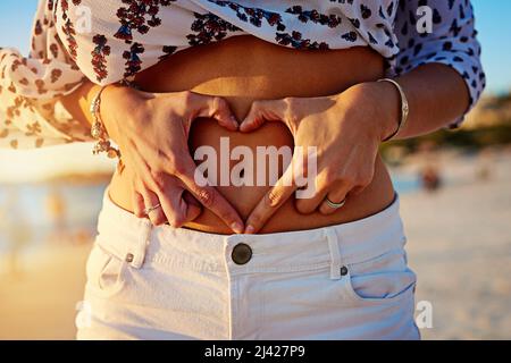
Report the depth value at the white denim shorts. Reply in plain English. Somewhere near 34.9 in.
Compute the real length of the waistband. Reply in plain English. 12.3 in end to end.
